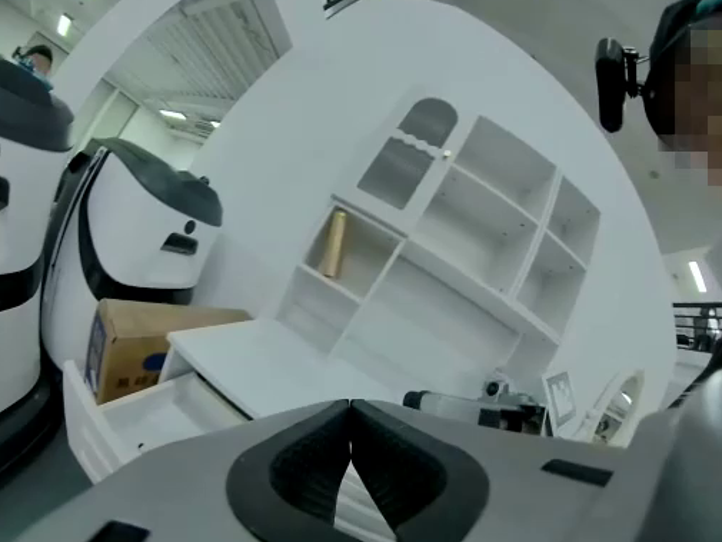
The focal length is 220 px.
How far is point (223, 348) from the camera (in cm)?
47.1
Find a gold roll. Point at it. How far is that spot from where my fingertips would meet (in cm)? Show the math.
Where the fingertips would meet: pixel (362, 395), depth ≈ 11.0 cm
Gold roll: pixel (336, 243), depth ≈ 72.7 cm
Forward = object depth - fingertip depth = 72.7 - 11.0 = 61.7 cm
Right of the fingertips ≈ -4.5 cm
Down from the fingertips ≈ -23.4 cm
Straight-line distance = sqrt(forward^2 + right^2 + down^2) = sqrt(61.7^2 + (-4.5)^2 + (-23.4)^2) = 66.1 cm
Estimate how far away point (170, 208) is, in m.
0.564
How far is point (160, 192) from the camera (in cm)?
51.1
